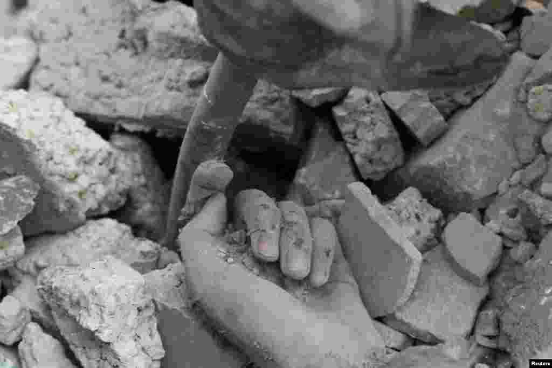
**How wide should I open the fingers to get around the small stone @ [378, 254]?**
4 cm.

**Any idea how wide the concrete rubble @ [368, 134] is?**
3 cm.

